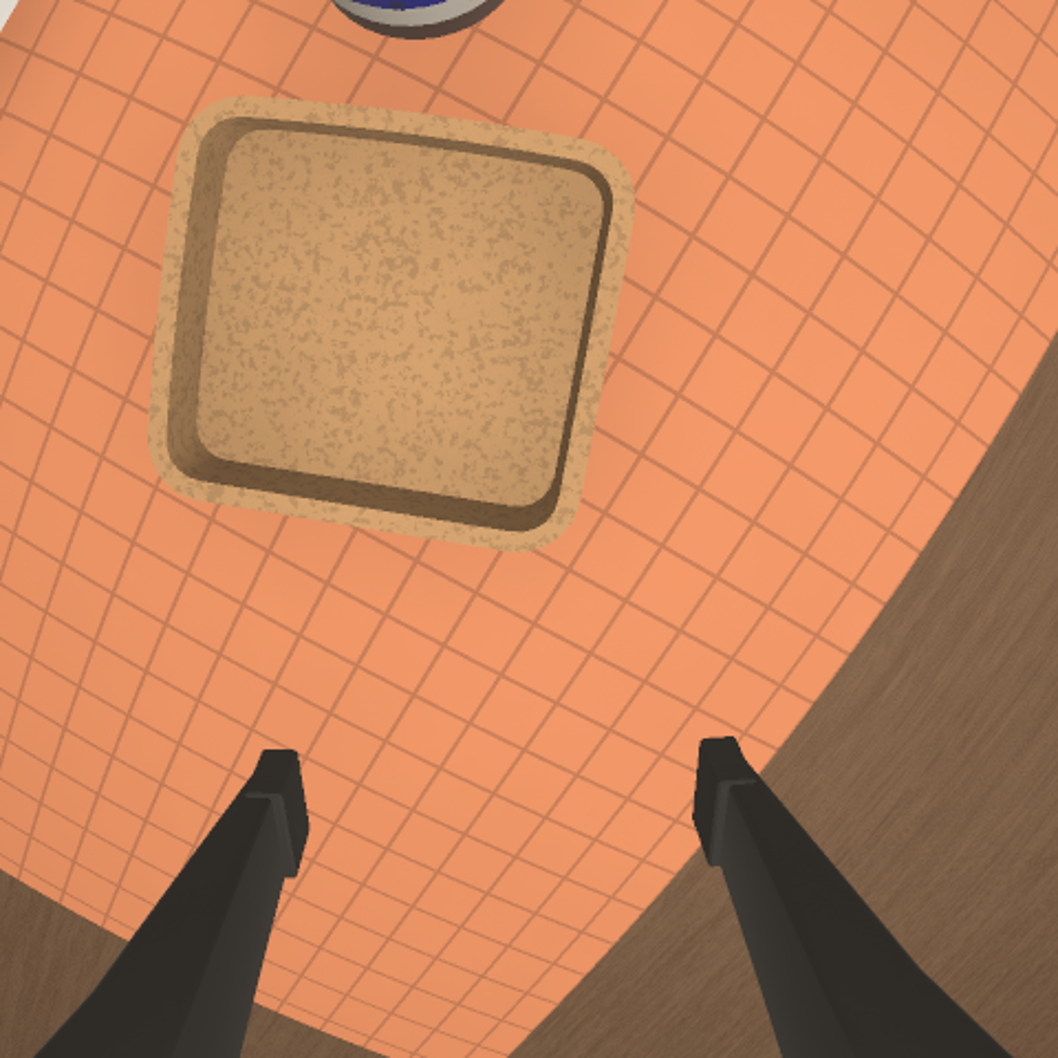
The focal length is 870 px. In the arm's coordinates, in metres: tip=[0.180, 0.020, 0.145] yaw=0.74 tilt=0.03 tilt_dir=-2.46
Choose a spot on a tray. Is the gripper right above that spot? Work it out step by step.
Tray: at (386, 318)
Going straight down, the gripper lands at: (504, 583)
Error right in the image ≈ -0.029 m
Error up in the image ≈ 0.077 m
Image right, in the arm's axes = (cos(yaw), sin(yaw)) = (cos(0.74), sin(0.74)) = (0.738, 0.674)
Image up, in the arm's axes = (-sin(yaw), cos(yaw)) = (-0.674, 0.738)
Move = error right × image right + error up × image up = -0.029 × (0.738, 0.674) + 0.077 × (-0.674, 0.738) = (-0.073, 0.037) m
Target = tip + move = (0.180, 0.020) + (-0.073, 0.037) = (0.107, 0.057) m
Distance to move = √((-0.073)² + 0.037²) = 0.082 m
Lined up (within 0.02 m)? 0.082 ≥ 0.02, so no
